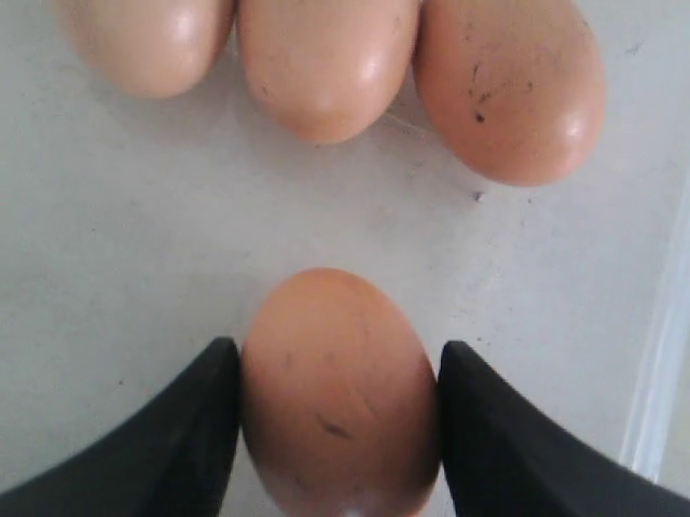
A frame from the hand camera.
[INFO] the spot at column 518, row 290 camera range: 6.2 in
[INFO] sensor-to-spot at column 50, row 465 distance: 4.9 in
[INFO] the spot at column 193, row 433 distance from the spot at column 210, row 125: 3.4 in
[INFO] the spot at column 378, row 251 depth estimate: 5.9 in
[INFO] camera range to the spot at column 665, row 451: 6.3 in
